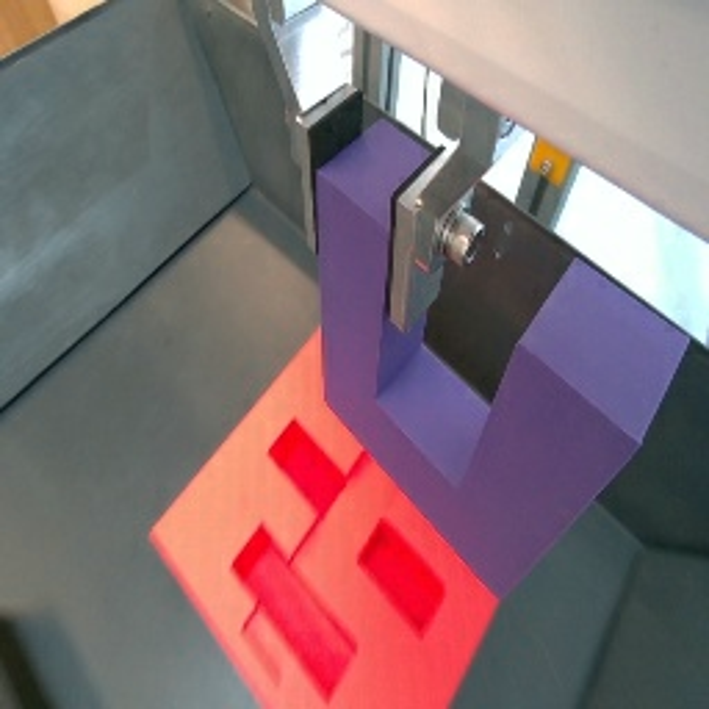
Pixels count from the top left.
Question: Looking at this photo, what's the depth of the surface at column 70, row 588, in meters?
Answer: From the viewpoint of this photo, the surface at column 70, row 588 is 0.376 m away.

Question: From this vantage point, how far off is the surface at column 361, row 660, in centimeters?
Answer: Looking through the camera, the surface at column 361, row 660 is about 30.8 cm away.

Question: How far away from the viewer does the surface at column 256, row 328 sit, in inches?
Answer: The range from the camera to the surface at column 256, row 328 is 19.2 in.

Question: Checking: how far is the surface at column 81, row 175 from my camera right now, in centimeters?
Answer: From the lens, the surface at column 81, row 175 is about 47.5 cm away.

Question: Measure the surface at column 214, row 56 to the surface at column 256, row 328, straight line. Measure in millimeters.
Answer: The real-world distance between the surface at column 214, row 56 and the surface at column 256, row 328 is approximately 265 mm.

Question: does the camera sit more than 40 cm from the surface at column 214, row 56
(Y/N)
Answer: Y.

